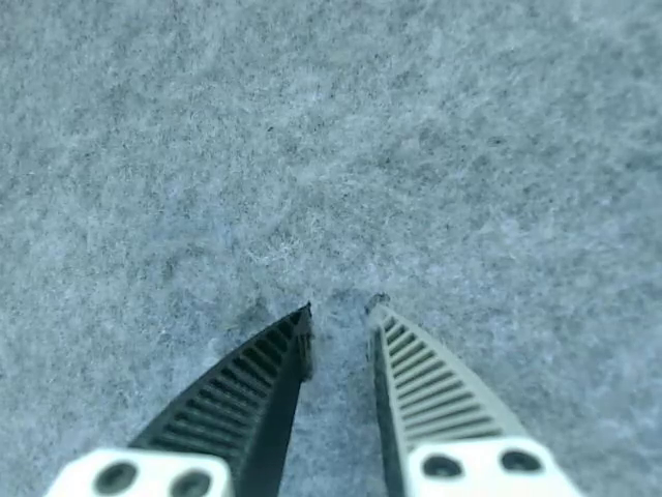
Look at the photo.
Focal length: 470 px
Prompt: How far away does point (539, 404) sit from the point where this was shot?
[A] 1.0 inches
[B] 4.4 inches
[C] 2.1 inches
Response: [B] 4.4 inches

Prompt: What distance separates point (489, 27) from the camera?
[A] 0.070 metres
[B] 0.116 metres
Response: [B] 0.116 metres

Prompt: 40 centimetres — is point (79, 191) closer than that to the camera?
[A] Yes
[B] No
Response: [A] Yes

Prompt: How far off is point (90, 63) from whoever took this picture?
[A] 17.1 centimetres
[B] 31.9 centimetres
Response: [A] 17.1 centimetres

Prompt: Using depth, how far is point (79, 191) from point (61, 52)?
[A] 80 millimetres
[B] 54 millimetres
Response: [B] 54 millimetres

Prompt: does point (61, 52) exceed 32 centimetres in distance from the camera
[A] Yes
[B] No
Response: [B] No

